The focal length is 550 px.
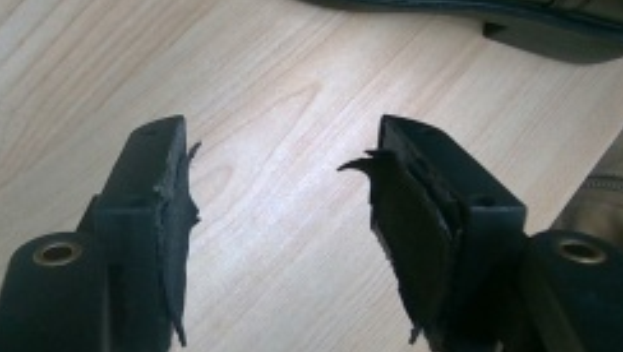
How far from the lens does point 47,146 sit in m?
0.176

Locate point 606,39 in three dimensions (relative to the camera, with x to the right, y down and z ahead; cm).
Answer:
(12.3, -5.8, 24.8)

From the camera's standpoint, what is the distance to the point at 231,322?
0.663 feet

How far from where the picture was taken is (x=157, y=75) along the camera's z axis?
0.634 ft

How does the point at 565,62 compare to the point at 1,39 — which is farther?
the point at 565,62

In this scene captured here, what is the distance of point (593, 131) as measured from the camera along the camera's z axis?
11.27 inches

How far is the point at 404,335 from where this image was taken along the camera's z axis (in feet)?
0.770

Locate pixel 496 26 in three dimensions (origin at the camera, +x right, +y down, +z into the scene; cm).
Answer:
(7.9, -6.5, 25.2)

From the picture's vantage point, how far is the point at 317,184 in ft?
0.721

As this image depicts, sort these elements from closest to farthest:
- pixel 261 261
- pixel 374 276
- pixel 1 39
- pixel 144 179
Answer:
pixel 144 179 < pixel 1 39 < pixel 261 261 < pixel 374 276

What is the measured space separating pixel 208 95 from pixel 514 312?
0.475ft

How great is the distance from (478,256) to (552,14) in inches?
7.26

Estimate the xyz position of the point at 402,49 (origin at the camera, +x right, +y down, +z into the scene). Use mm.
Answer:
(37, -53, 240)

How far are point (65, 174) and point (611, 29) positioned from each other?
22.5cm

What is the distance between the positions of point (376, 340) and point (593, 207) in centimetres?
14.2

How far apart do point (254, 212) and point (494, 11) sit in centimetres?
12.5

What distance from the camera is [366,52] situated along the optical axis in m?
0.232

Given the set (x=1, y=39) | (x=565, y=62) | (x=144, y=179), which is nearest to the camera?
(x=144, y=179)

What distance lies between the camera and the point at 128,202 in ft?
0.252

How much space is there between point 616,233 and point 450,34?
13.0cm

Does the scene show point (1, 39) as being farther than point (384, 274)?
No

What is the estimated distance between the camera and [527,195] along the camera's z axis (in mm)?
266

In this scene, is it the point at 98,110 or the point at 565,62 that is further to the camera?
the point at 565,62
